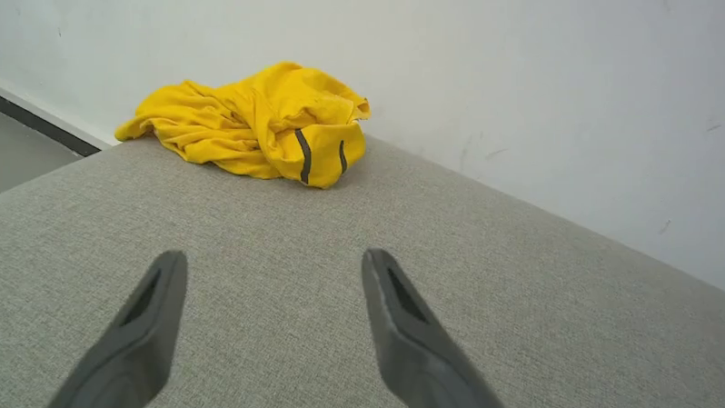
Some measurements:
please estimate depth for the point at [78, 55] 87.3 cm.
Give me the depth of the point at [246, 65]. Somewhere near 73.7 cm.
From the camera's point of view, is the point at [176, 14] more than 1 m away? No
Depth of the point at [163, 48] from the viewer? Estimated at 78.5 cm.
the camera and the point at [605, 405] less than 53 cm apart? Yes
